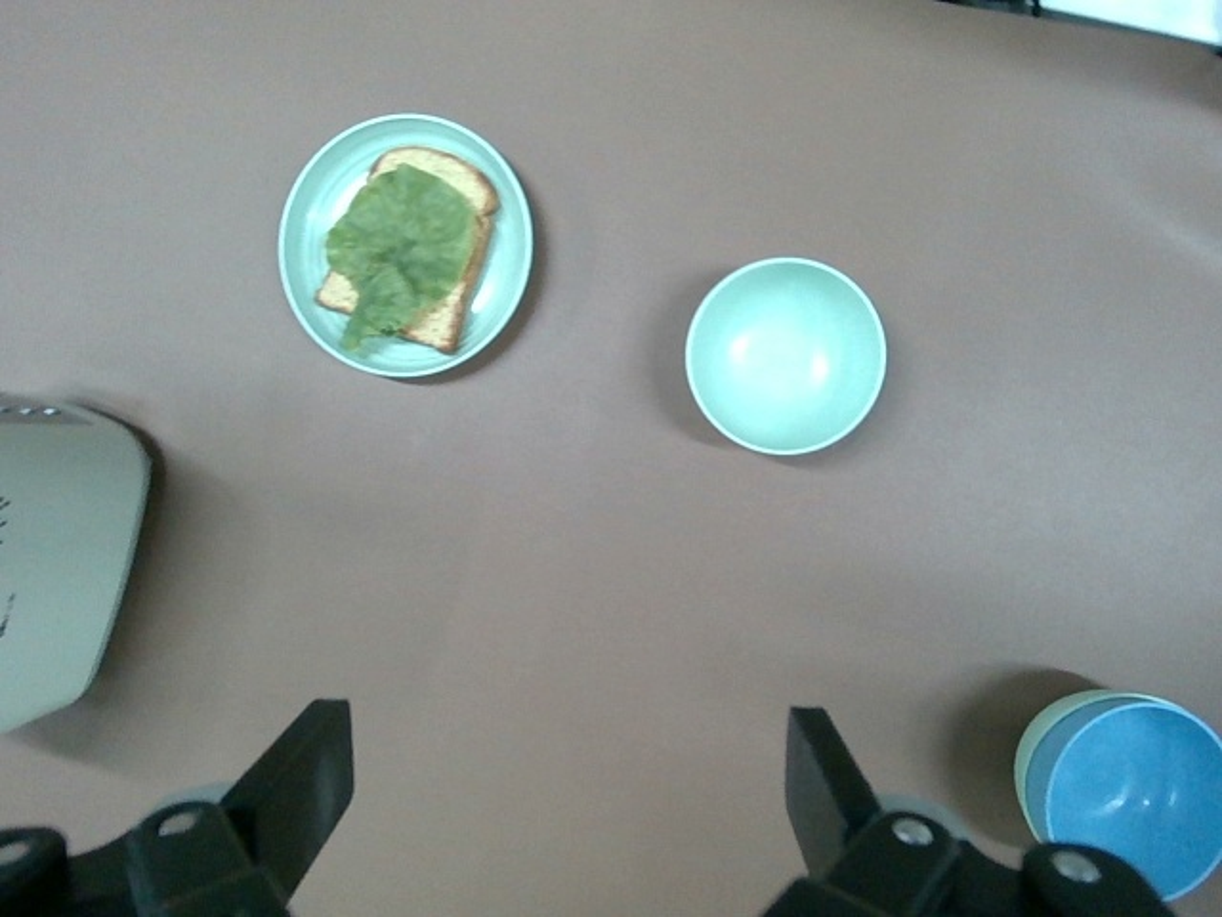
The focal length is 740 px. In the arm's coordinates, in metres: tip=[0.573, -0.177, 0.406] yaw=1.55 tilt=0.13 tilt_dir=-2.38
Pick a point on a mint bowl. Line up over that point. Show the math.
Mint bowl: at (783, 354)
Going straight down, the gripper lands at: (653, 548)
Gap right in the image ≈ 0.099 m
Gap up in the image ≈ 0.145 m
Image right, in the arm's axes = (cos(yaw), sin(yaw)) = (cos(1.55), sin(1.55)) = (0.021, 1.000)
Image up, in the arm's axes = (-sin(yaw), cos(yaw)) = (-1.000, 0.021)
Move = gap right × image right + gap up × image up = 0.099 × (0.021, 1.000) + 0.145 × (-1.000, 0.021) = (-0.143, 0.102) m
Goal = tip + move = (0.573, -0.177) + (-0.143, 0.102) = (0.430, -0.075) m
Distance to move = √((-0.143)² + 0.102²) = 0.176 m
Lined up before the move (within 0.02 m)? 0.176 ≥ 0.02, so no
